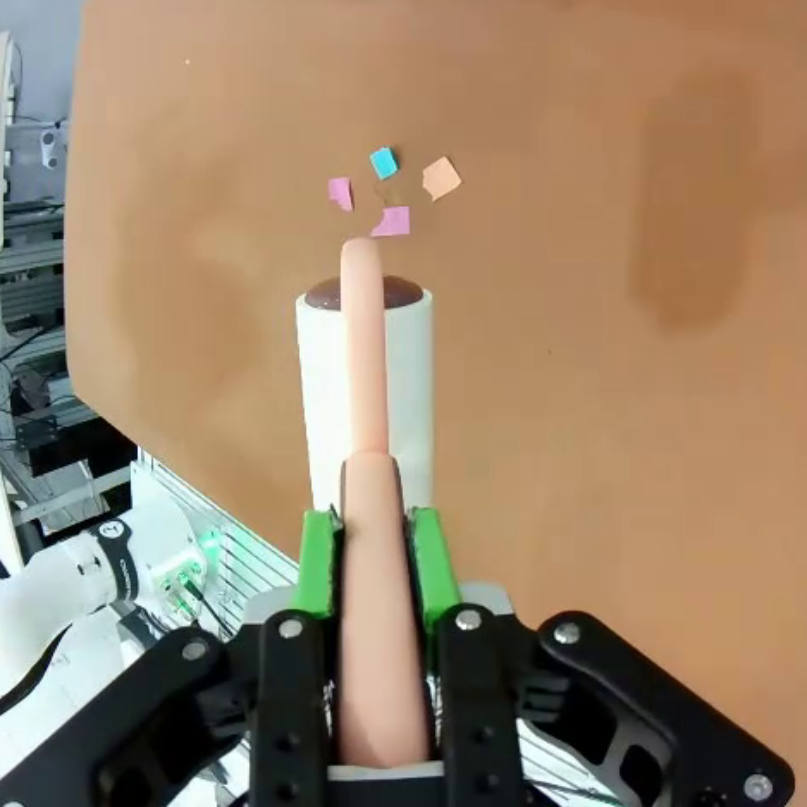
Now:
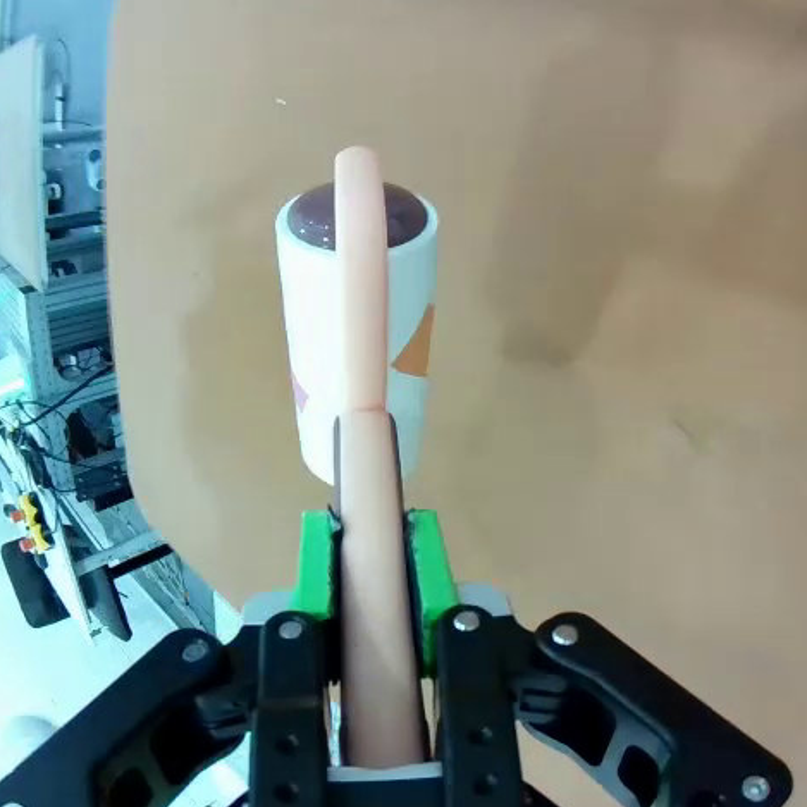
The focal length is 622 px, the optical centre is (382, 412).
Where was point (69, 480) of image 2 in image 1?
[10, 431]
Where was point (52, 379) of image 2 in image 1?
[0, 335]
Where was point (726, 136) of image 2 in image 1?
[385, 48]
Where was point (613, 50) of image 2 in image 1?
[339, 17]
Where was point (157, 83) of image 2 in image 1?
[111, 60]
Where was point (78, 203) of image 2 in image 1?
[23, 194]
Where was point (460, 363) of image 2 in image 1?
[272, 194]
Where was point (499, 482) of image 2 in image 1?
[294, 261]
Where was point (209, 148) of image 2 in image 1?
[142, 98]
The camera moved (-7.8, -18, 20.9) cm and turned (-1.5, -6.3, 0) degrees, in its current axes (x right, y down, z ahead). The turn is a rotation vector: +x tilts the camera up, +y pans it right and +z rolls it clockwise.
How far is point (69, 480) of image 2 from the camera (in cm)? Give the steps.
Same point in image 1: (10, 431)
Lens distortion: too large to triangulate
Depth ≈ 157.9 cm
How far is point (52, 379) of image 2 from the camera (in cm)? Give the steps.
Same point in image 1: (0, 335)
Lens distortion: too large to triangulate
Depth ≈ 143.4 cm
